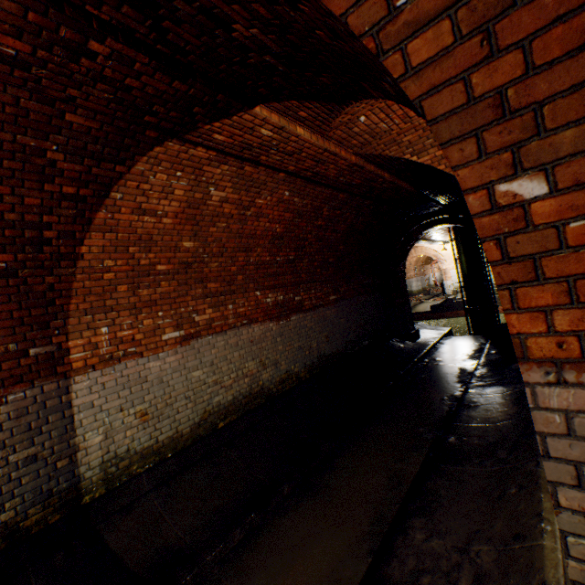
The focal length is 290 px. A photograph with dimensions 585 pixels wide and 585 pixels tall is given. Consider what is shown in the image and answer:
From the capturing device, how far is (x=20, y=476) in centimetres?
324

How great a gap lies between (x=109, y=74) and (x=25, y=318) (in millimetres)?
2840

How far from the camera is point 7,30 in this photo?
184 cm

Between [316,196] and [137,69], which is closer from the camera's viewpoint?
[137,69]

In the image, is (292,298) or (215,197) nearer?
(215,197)

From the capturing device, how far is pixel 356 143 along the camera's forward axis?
441 centimetres

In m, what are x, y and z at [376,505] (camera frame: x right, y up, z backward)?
(1.04, -2.66, -3.65)

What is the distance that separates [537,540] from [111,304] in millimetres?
5165

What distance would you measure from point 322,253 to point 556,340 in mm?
7087

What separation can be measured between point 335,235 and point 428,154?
359 cm

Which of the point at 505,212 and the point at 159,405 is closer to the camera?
the point at 505,212

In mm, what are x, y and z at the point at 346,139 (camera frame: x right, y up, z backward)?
(790, 2223, -4246)

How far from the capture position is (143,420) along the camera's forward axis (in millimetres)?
4281

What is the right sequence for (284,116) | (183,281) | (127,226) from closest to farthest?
(284,116)
(127,226)
(183,281)

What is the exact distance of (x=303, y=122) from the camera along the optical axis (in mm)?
3578

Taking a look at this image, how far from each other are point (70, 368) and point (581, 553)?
15.3 ft

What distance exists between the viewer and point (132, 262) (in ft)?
13.8

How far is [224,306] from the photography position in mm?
5605

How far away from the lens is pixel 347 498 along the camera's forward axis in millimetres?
3869

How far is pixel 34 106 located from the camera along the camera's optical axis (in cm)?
253

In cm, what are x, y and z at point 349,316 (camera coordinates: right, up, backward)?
(181, -77, -926)

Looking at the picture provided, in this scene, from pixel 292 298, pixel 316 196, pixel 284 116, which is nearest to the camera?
pixel 284 116

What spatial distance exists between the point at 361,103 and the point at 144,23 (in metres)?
2.20
